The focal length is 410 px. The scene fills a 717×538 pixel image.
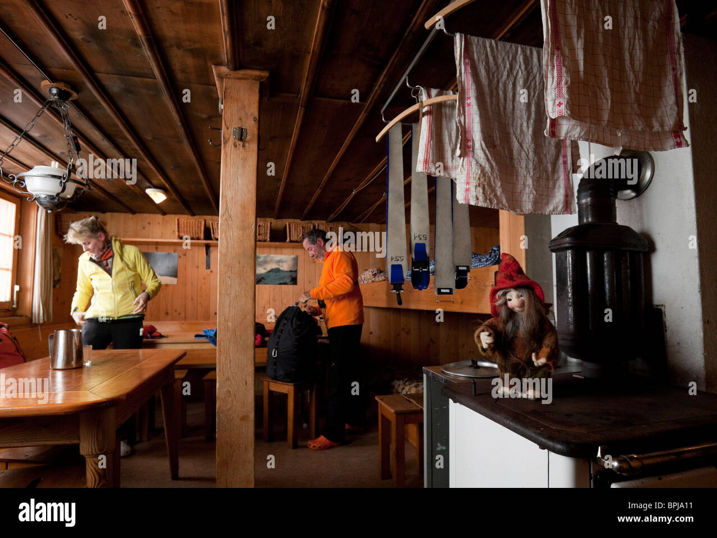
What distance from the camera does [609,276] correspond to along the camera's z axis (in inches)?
61.3

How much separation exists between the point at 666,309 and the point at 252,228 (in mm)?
2036

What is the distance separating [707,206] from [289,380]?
9.45ft

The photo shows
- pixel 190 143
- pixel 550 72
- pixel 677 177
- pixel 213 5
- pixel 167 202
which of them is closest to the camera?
pixel 550 72

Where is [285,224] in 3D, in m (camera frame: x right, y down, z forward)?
(-1.22, -0.74, 6.86)

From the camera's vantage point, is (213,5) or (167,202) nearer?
(213,5)

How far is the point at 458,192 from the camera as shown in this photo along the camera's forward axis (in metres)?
1.83

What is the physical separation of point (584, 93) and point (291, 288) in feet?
19.6

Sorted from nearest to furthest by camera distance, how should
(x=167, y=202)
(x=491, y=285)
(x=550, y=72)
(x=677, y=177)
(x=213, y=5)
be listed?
(x=550, y=72) → (x=677, y=177) → (x=213, y=5) → (x=491, y=285) → (x=167, y=202)

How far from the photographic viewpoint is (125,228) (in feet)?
20.9

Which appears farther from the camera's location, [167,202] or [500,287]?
[167,202]

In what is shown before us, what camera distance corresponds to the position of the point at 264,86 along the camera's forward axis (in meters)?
2.64

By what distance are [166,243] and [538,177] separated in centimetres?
603

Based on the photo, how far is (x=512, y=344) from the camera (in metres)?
1.46

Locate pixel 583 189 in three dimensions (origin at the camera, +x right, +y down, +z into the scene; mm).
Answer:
(944, -334, 1735)

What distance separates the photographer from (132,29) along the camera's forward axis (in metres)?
2.22

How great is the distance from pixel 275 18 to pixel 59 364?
2058mm

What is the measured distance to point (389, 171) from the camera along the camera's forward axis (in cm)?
264

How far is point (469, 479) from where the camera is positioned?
1.42 m

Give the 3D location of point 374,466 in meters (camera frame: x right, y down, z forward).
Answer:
(0.12, 1.46, 3.05)

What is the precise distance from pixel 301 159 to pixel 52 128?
2128 mm

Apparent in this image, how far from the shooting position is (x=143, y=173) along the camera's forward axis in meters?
4.59

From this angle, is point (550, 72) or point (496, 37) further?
point (496, 37)
